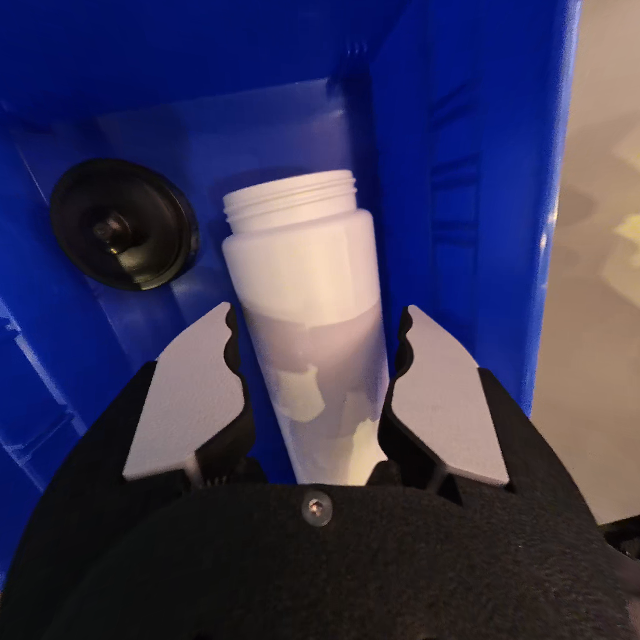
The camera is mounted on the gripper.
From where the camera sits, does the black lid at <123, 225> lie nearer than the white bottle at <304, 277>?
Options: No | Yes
No
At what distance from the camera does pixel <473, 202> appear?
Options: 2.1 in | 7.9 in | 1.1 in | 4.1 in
4.1 in
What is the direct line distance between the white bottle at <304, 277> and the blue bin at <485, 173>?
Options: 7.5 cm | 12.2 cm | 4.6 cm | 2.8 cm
7.5 cm
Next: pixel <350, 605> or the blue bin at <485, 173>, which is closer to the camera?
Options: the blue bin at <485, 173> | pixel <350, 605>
pixel <350, 605>
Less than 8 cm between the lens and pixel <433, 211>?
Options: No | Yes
No
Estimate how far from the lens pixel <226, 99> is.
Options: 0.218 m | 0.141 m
0.141 m
